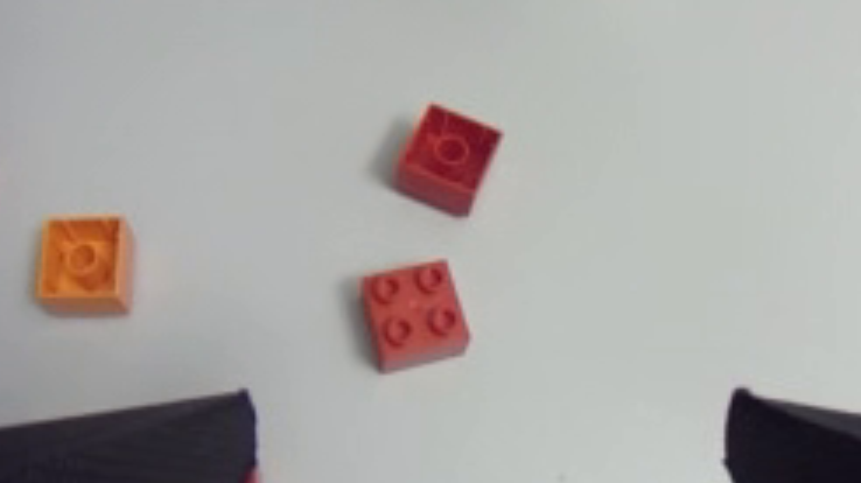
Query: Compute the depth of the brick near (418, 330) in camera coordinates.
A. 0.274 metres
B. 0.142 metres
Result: A.
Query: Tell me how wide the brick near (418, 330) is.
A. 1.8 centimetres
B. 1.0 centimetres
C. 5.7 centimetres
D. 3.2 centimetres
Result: D.
